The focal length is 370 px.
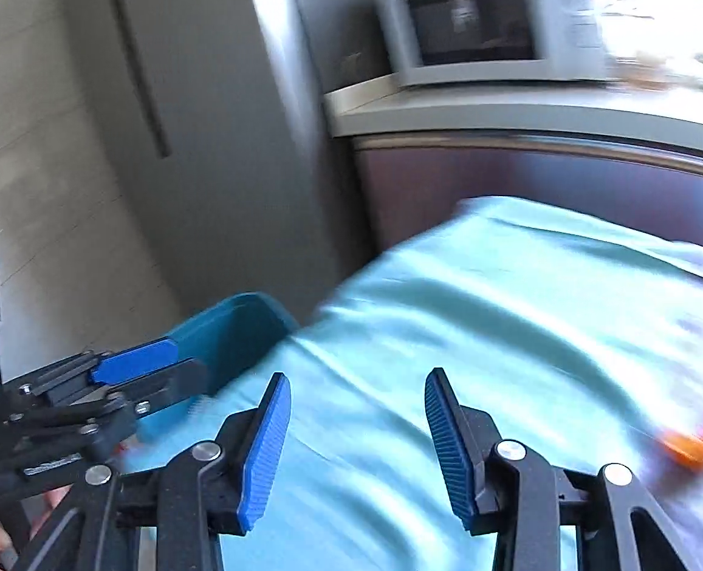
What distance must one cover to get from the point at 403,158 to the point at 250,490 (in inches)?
25.08

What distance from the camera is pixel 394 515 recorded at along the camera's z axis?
0.524 feet

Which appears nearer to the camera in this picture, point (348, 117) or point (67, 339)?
point (348, 117)

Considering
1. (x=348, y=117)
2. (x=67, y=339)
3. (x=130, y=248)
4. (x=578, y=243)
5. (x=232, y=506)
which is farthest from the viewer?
(x=130, y=248)

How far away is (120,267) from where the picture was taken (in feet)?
4.01

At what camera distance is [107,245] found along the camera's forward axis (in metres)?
1.17

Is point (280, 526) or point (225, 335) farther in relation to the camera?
point (225, 335)

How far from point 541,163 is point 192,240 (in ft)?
3.17

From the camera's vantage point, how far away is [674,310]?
0.20 metres

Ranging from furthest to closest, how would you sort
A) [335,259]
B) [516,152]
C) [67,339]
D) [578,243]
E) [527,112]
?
[67,339], [335,259], [516,152], [527,112], [578,243]

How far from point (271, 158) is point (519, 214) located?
1.622 feet

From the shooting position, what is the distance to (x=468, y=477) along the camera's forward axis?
0.228 feet

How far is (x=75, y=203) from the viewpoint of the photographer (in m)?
1.03

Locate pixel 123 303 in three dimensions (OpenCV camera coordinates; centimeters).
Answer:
(-88.5, 6.7, 125.7)

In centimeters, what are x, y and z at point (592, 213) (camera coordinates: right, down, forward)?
(36.9, -11.2, 48.1)

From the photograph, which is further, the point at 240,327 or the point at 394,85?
the point at 394,85

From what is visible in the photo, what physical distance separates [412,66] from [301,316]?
668mm

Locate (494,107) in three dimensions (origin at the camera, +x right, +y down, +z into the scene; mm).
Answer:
(214, -269, 489)

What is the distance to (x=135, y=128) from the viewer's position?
0.89m

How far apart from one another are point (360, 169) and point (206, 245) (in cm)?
54.8

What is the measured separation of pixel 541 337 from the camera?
8.76 inches

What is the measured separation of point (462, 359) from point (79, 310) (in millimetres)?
1383

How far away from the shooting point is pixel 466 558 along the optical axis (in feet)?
0.43
